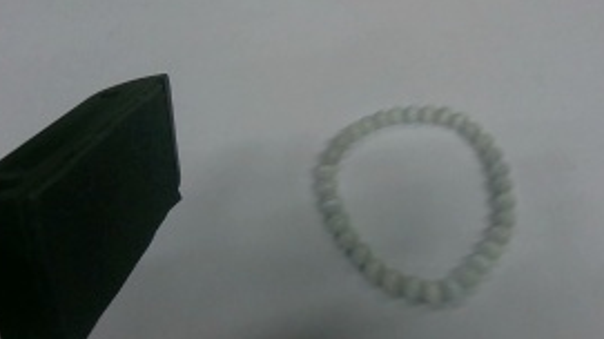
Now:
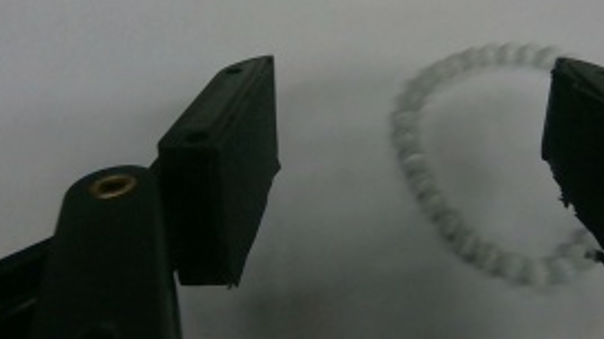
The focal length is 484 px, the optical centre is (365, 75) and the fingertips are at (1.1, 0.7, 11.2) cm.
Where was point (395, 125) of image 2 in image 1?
[316, 177]
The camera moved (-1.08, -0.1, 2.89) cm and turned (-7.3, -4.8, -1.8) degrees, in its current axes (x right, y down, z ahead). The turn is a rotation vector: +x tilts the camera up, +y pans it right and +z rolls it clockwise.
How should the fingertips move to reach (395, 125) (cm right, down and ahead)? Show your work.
Match in image 1: (316, 177)
Lens distortion: small
Without the rotation = (316, 177) rotated by (7.3, 4.8, 1.8) degrees = (355, 113)
Parallax in x = 355 − 395 = -40 px
Pixels from centre = 355 − 365 = -10 px
Depth = (focal length × move right − pixels from centre × move ahead) ÷ parallax = (484 × (-1.08) − (-10) × 2.89) ÷ (-40) = (-522.72 − (-28.9)) ÷ (-40) = -493.82 ÷ (-40) = 12.3 cm
Right of the camera = (x − centre x) × depth ÷ focal length = (395 − 365) × 12.3 ÷ 484 = 0.8 cm
Down from the camera = (y − centre y) × depth ÷ focal length = (125 − 75) × 12.3 ÷ 484 = 1.3 cm
Offset = (right, down, depth) − fingertips = (0.8, 1.3, 12.3) − (1.1, 0.7, 11.2) = (-0.3, 0.6, 1.1) cm
Is that point where the fingertips would close? maybe
